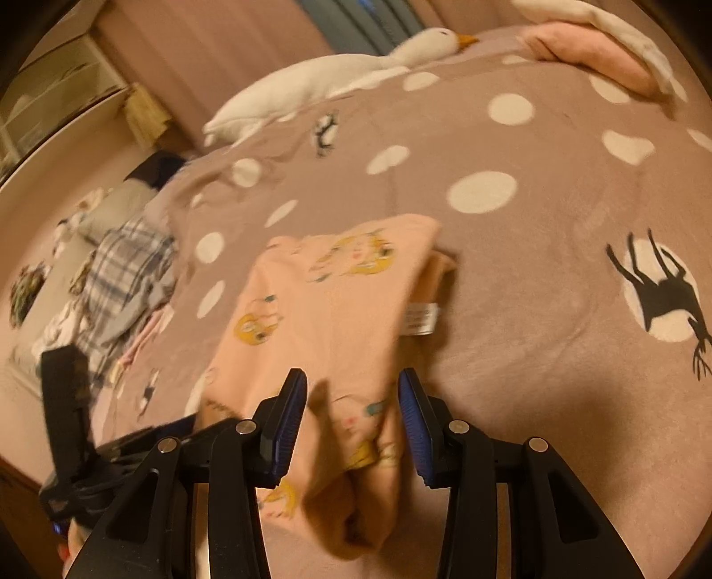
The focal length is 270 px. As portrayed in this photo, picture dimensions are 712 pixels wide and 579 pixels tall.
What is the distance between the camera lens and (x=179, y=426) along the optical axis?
0.618ft

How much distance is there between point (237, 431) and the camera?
0.237 ft

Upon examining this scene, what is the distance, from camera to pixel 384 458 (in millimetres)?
101

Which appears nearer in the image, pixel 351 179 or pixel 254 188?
pixel 351 179

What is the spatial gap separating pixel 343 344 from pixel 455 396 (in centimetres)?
6.3

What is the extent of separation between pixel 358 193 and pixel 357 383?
0.921 ft

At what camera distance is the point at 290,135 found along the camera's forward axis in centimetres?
47.8

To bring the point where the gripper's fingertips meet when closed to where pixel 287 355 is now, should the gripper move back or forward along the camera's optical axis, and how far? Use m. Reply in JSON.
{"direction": "forward", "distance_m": 0.043}

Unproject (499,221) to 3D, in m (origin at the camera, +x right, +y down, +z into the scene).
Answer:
(0.110, -0.064, 0.180)

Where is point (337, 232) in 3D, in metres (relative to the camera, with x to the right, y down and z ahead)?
(-0.020, -0.081, 0.294)

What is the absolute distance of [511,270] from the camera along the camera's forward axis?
15.2 cm

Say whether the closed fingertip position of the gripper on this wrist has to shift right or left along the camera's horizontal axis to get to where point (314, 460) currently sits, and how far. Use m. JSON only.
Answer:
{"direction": "left", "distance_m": 0.020}

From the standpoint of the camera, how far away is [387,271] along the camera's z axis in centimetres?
14.4

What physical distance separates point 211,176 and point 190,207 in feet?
0.367

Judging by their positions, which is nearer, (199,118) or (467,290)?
(467,290)

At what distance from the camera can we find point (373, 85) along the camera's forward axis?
41.9cm

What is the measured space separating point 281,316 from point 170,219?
2.222 ft

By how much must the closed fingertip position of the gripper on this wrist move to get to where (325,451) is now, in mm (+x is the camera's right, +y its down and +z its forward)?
(-15, 30, -17)

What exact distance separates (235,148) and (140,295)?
415 millimetres

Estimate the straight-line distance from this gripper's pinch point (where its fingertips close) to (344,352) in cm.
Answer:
1.5

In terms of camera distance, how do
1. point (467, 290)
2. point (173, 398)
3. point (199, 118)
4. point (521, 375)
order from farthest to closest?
point (199, 118), point (173, 398), point (467, 290), point (521, 375)

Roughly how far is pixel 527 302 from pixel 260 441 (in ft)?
0.482

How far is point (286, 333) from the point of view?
187 mm

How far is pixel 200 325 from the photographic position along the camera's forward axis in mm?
355

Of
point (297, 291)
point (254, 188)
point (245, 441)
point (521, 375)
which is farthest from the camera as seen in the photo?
point (254, 188)

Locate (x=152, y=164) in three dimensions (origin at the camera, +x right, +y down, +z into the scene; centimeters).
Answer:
(-112.3, -78.8, 105.8)

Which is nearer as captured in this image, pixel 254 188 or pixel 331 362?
pixel 331 362
